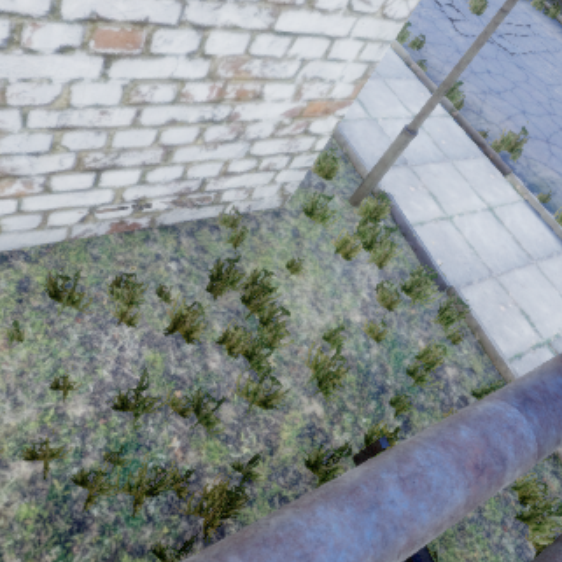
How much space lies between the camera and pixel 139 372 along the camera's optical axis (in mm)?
4819

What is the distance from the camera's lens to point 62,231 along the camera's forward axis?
197 inches

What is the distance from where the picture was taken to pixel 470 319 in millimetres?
6828

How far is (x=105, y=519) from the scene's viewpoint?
164 inches

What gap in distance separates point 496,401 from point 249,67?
10.8 ft

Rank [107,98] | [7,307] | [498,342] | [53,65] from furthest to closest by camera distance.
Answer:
[498,342] → [7,307] → [107,98] → [53,65]

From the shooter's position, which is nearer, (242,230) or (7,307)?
(7,307)

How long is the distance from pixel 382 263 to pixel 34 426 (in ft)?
13.3

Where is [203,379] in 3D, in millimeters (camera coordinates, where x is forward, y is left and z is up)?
(5044, 685, -813)

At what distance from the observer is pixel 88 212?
4926 mm

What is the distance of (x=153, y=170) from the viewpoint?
487 centimetres

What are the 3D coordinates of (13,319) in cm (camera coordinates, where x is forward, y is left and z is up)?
(431, 207, -27)

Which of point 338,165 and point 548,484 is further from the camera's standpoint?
point 338,165

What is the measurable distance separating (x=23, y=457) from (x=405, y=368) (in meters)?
3.70

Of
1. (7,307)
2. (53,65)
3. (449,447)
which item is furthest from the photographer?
(7,307)

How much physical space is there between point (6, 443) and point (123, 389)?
0.92 metres

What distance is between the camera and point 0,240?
15.5 feet

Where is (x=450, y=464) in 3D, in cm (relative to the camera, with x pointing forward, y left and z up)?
(404, -112, -119)

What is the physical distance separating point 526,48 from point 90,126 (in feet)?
42.7

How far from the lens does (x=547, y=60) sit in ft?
45.0

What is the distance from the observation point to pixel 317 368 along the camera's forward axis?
216 inches

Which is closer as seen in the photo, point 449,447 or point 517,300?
point 449,447

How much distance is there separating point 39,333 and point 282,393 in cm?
206
